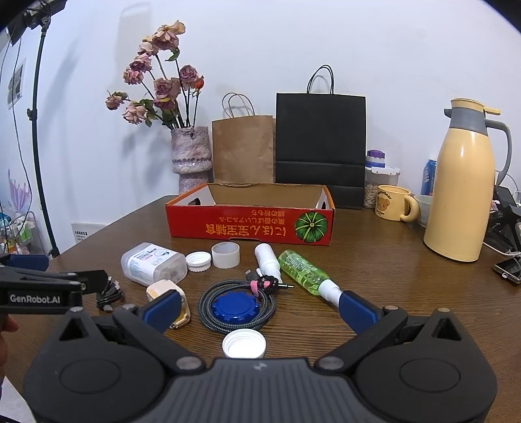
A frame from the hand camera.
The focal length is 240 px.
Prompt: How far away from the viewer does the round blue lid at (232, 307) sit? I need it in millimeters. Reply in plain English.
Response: The camera sees the round blue lid at (232, 307) at a depth of 262 mm.

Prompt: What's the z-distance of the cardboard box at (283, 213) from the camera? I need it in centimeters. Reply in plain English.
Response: The range from the camera to the cardboard box at (283, 213) is 42.8 cm.

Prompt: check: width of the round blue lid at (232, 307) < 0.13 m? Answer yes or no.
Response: Yes.

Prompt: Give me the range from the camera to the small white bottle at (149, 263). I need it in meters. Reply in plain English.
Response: The z-distance from the camera to the small white bottle at (149, 263) is 0.305 m.

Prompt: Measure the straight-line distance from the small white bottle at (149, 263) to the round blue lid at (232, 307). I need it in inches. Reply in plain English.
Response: The distance from the small white bottle at (149, 263) to the round blue lid at (232, 307) is 5.3 in.

